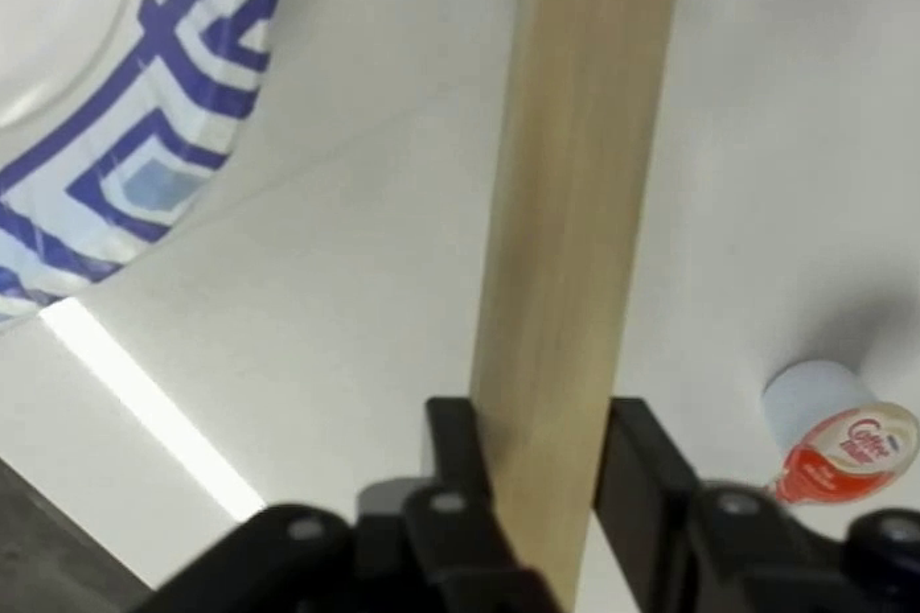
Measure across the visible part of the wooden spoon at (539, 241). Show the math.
Physical size: about 2.3 cm
Edge pixels: (489, 233), (633, 256)
Size in the image = sqrt((633 - 489)^2 + (256 - 233)^2) = 146 px
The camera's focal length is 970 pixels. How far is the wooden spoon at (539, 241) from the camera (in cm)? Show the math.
Distance = focal length * physical size / size in the image = 970 * 2.3 / 146 = 15.3 cm
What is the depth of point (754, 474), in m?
0.298
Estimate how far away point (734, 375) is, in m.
0.272
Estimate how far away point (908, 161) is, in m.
0.233
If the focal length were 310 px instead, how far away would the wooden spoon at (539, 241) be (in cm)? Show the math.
Distance = focal length * physical size / size in the image = 310 * 2.3 / 146 = 4.9 cm
